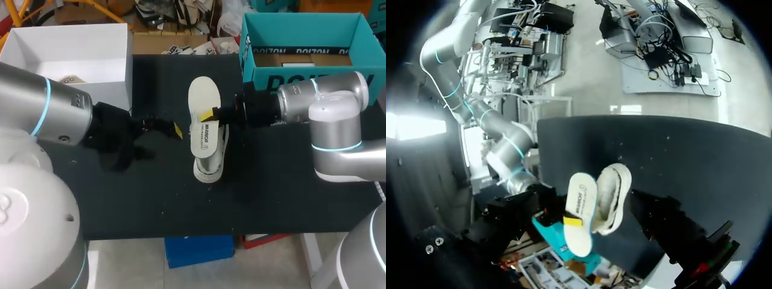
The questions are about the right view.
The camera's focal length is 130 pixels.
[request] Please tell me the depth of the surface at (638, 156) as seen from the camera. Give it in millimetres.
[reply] approx. 294 mm
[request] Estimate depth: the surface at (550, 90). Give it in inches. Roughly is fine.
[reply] approx. 76 in
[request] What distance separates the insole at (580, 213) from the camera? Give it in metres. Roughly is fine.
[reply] approx. 0.23 m
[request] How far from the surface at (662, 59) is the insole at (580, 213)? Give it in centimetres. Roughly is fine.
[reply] approx. 102 cm
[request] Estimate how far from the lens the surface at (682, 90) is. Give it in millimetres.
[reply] approx. 585 mm
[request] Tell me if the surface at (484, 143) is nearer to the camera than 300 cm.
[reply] no
